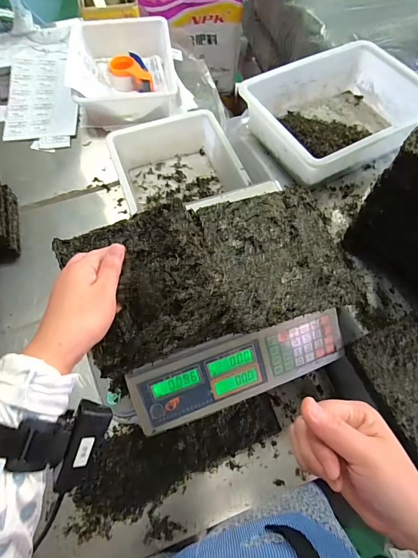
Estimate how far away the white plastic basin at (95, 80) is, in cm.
105.6
